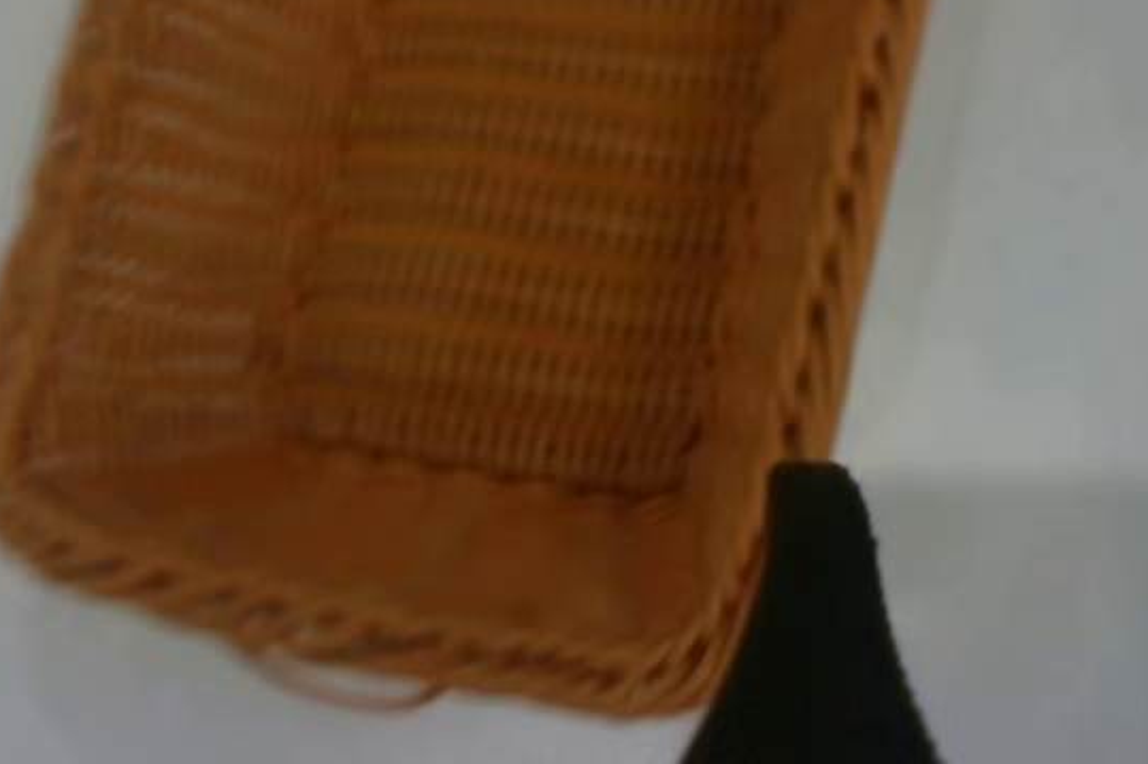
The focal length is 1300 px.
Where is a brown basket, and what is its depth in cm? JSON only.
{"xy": [427, 305], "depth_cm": 36.7}
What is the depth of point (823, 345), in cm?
27.9
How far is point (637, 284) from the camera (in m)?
0.36
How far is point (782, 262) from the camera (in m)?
0.30
